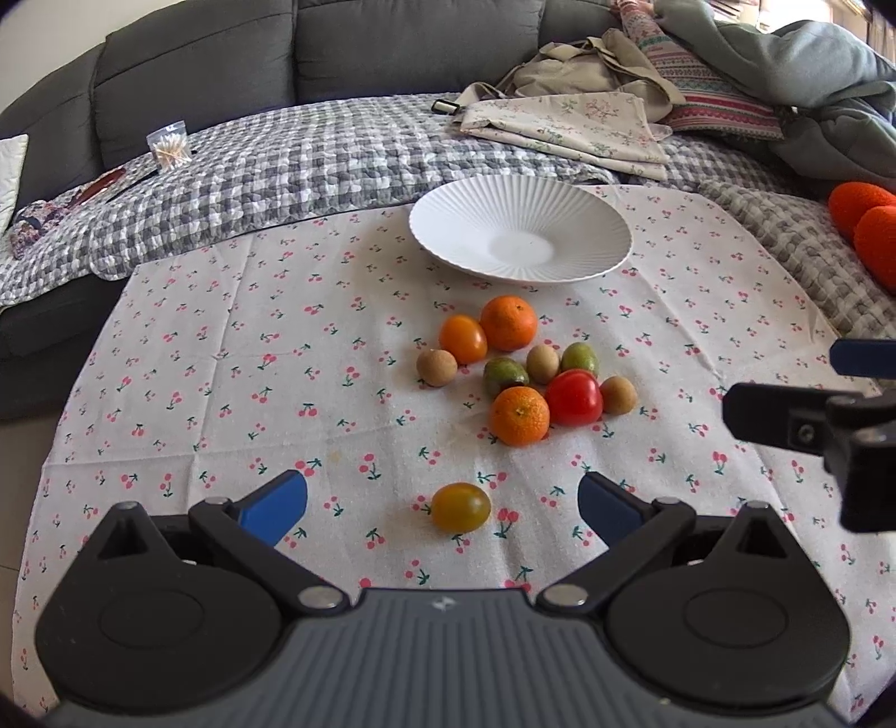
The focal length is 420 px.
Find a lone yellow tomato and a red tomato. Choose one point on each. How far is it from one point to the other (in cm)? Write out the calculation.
Lone yellow tomato: pixel (461, 507), depth ≈ 21.5 cm
Red tomato: pixel (574, 396), depth ≈ 25.5 cm
Difference across the image ≈ 9.3 cm
Depth difference = 25.5 − 21.5 = 4.0 cm
Straight-line distance = √(difference across the image² + depth difference²) = √(9.3² + 4.0²) = 10.1 cm
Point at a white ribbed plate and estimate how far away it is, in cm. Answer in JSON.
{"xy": [594, 224], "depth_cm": 39.3}
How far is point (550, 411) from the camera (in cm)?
26.2
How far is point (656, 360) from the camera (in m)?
0.302
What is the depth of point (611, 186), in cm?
47.0
